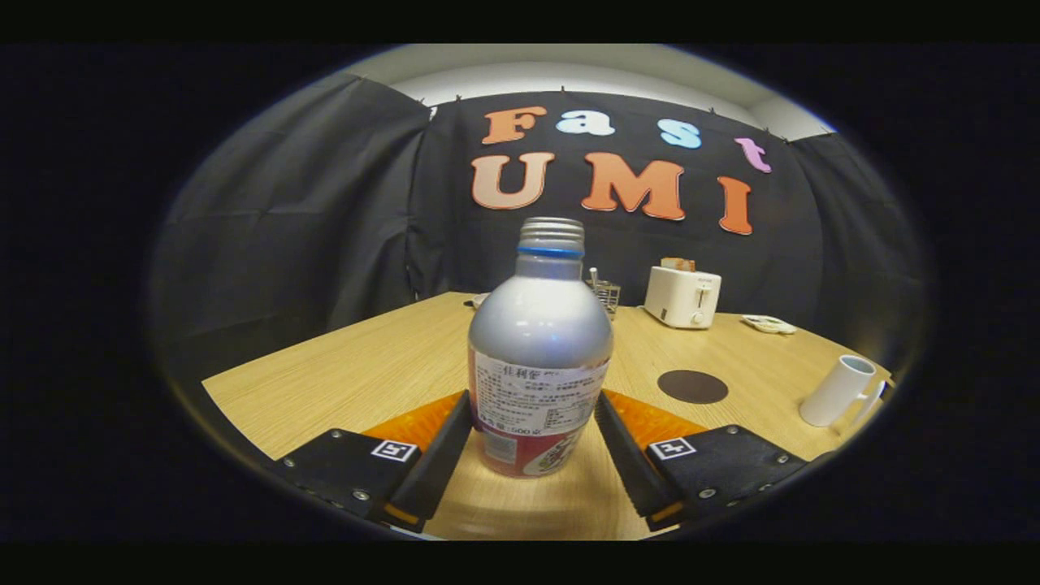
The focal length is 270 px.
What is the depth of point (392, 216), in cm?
98.1
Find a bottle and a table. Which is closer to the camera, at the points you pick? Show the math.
Bottle: at (539, 349), depth: about 10.9 cm
Table: at (366, 374), depth: about 32.0 cm
Compare the depths: 10.9 < 32.0
Answer: bottle
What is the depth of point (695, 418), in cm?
23.6
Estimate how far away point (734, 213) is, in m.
0.70
